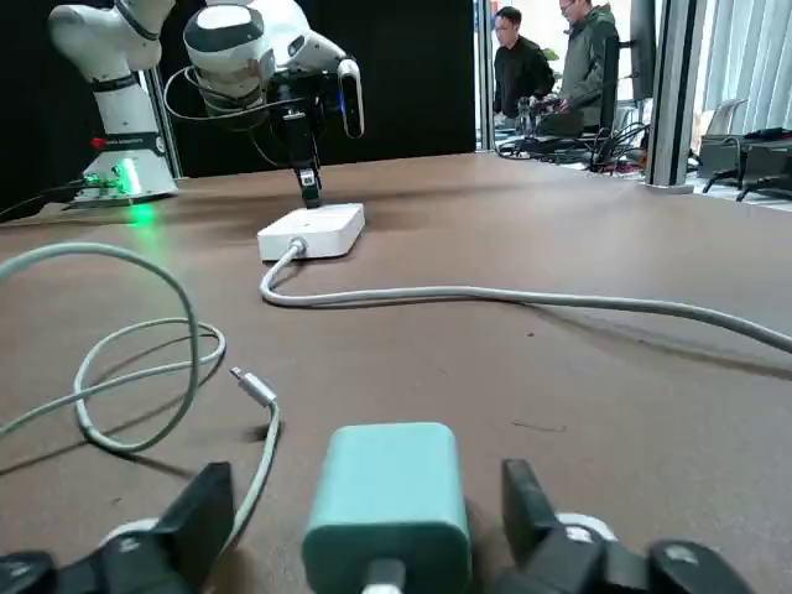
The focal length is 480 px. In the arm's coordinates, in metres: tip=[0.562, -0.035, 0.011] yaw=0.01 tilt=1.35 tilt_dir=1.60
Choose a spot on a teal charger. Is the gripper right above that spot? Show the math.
Teal charger: at (385, 486)
Going straight down, the gripper lands at: (371, 466)
Offset right in the picture ≈ 0.007 m
Offset up in the picture ≈ -0.025 m
Picture right, in the arm's axes = (cos(yaw), sin(yaw)) = (cos(0.01), sin(0.01)) = (1.000, 0.010)
Picture up, in the arm's axes = (-sin(yaw), cos(yaw)) = (-0.010, 1.000)
Move = offset right · picture right + offset up · picture up = 0.007 · (1.000, 0.010) + (-0.025) · (-0.010, 1.000) = (0.007, -0.025) m
Target = tip + move = (0.562, -0.035) + (0.007, -0.025) = (0.569, -0.060) m
Distance to move = √(0.007² + (-0.025)²) = 0.026 m
Lined up (within 0.02 m)? 0.026 ≥ 0.02, so no
